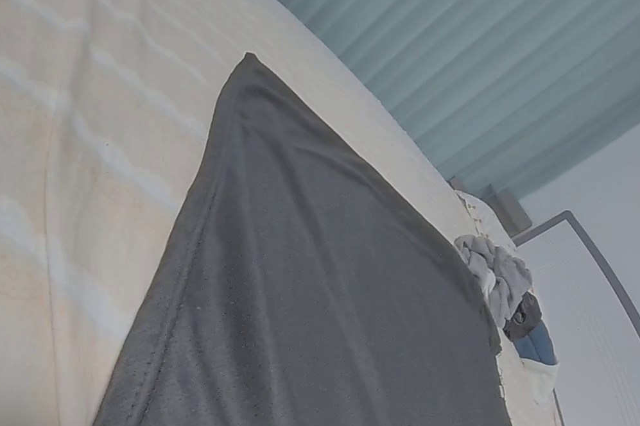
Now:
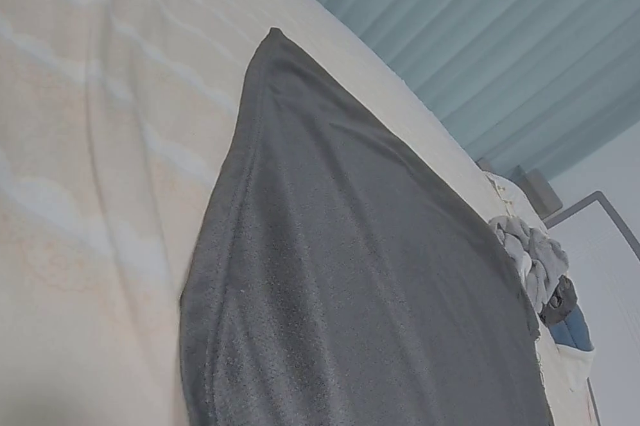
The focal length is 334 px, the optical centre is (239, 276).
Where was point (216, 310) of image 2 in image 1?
[172, 327]
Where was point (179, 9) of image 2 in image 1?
[157, 32]
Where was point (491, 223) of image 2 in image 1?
[456, 242]
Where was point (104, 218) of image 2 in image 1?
[75, 242]
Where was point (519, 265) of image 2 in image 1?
[483, 282]
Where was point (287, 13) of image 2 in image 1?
[266, 35]
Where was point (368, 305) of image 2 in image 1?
[318, 323]
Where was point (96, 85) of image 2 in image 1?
[73, 113]
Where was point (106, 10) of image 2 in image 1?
[86, 35]
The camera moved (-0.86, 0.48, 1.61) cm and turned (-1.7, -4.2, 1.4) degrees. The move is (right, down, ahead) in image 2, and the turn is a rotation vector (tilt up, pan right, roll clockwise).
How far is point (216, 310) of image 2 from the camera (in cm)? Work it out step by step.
In image 1: (172, 327)
Lens distortion: small
Without the rotation = (172, 327) rotated by (1.7, 4.2, -1.4) degrees = (198, 318)
Parallax in x = 198 - 216 = -18 px
Pixels from centre = 198 - 239 = -41 px
Depth = (focal length · move right - pixels from centre · move ahead) / parallax = (334 · (-0.86) - (-41) · 1.61) / (-18) = (-287.24 - (-66.01)) / (-18) = -221.23 / (-18) = 12.3 cm
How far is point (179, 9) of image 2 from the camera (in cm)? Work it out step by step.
In image 1: (157, 32)
Lens distortion: too large to triangulate
Depth by eye ≈ 24.0 cm
